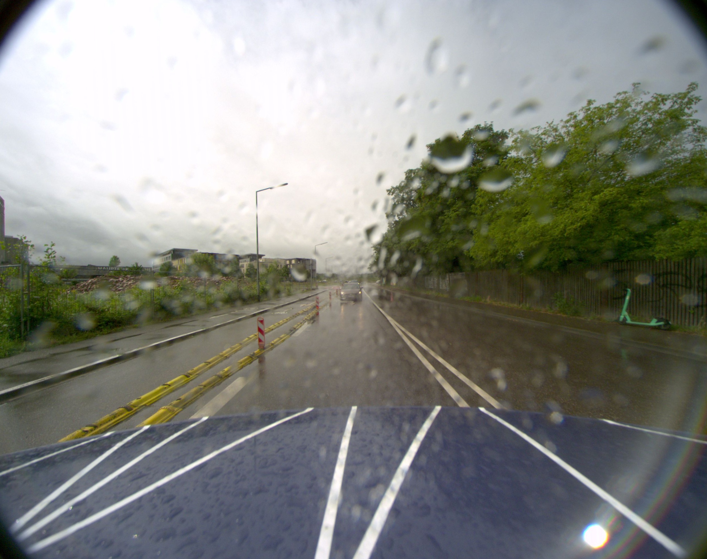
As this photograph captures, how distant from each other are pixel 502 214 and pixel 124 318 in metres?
17.0

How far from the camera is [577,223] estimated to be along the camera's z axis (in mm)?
7120

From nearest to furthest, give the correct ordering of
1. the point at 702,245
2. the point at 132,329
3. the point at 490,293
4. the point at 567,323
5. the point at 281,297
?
the point at 702,245, the point at 132,329, the point at 567,323, the point at 490,293, the point at 281,297

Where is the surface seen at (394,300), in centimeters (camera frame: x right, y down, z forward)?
(832, 372, 5201)

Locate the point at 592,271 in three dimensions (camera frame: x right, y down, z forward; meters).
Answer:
(9.00, -0.41, 9.40)

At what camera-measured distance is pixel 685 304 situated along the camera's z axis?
6917 mm

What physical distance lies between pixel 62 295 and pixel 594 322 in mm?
17140

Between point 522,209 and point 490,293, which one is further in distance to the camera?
point 490,293

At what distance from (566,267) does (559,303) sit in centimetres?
170

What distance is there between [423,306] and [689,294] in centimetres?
2260

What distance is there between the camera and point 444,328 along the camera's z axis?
8.68 metres

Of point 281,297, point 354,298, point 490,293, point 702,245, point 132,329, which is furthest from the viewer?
point 281,297

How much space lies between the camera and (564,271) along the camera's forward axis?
34.1ft

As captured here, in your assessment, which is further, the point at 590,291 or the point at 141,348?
the point at 590,291

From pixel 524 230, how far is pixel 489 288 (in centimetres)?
764

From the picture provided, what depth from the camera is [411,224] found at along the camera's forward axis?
66.3 feet

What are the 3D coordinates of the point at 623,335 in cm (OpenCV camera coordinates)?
(799, 158, 738)

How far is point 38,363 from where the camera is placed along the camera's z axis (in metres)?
5.29

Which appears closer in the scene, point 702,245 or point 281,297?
point 702,245

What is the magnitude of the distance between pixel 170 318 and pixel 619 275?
16933 millimetres

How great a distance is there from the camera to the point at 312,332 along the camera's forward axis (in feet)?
27.4

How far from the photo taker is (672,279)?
7.16m

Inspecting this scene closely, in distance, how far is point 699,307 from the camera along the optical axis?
260 inches
